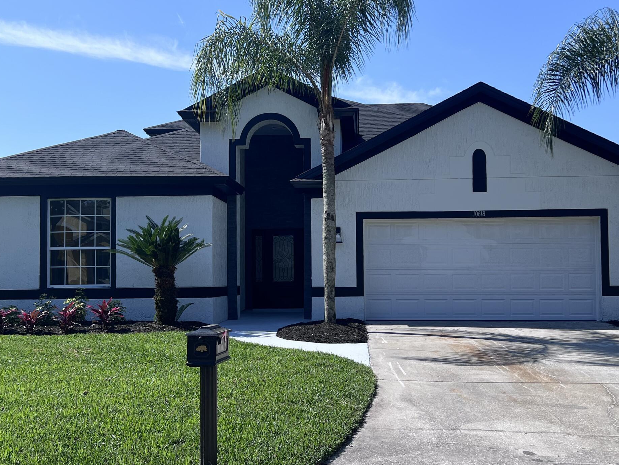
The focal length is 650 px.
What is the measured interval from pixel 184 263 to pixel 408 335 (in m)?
5.49

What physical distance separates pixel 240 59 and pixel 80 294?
20.9 feet

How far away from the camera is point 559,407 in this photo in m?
7.16

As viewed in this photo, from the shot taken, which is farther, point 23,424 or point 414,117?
point 414,117

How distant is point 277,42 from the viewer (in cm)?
1250

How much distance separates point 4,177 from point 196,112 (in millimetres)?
4729

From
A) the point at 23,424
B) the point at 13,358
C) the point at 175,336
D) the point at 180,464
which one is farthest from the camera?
the point at 175,336

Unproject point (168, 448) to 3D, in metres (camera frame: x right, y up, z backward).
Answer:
(-1.18, -1.80, -5.37)

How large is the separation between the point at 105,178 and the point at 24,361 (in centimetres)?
636

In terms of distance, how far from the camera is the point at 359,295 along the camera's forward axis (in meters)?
14.6

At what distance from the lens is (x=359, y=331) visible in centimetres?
1240

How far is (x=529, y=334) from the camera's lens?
1256cm

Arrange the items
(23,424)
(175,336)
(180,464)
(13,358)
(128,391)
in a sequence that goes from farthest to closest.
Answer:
(175,336) > (13,358) > (128,391) > (23,424) > (180,464)

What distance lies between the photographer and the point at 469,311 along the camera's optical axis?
48.1 ft

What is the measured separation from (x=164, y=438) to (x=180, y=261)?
8126 millimetres

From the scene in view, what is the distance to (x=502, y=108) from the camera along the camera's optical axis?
1474 cm

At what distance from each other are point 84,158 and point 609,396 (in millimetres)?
12838

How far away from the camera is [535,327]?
13.5 m

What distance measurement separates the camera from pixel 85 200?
15.3 m

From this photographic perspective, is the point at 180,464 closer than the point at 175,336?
Yes

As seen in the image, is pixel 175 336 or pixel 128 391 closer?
pixel 128 391

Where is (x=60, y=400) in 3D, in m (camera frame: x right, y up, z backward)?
(-2.67, -1.80, -6.93)

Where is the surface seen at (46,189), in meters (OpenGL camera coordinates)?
(-6.11, 1.00, -15.14)
